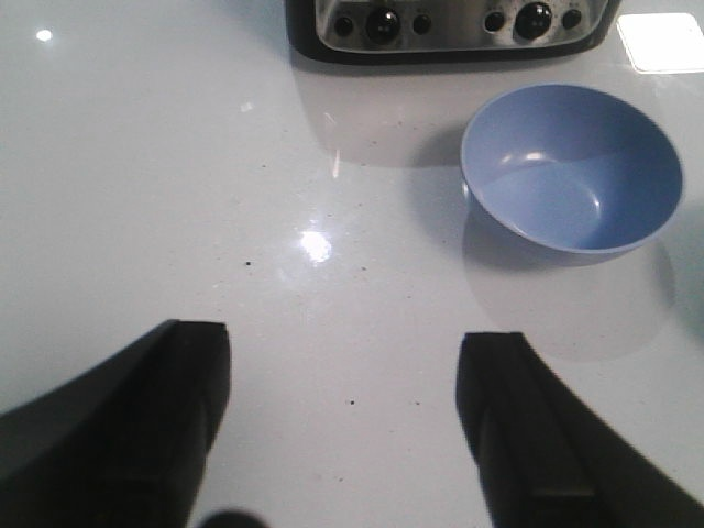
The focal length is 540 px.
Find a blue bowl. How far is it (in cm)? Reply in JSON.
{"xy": [573, 175], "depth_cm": 39.0}
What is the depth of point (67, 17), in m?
0.502
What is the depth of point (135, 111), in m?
0.438
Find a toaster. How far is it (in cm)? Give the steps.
Location: (353, 32)
Opposite edges: (288, 31), (606, 31)
Size in pixels = 606 − 288 = 318 px
Physical size ≈ 25.3 cm
Depth = focal length × physical size / size in pixels = 540 × 25.3 / 318 = 43.0 cm
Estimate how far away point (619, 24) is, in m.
0.486
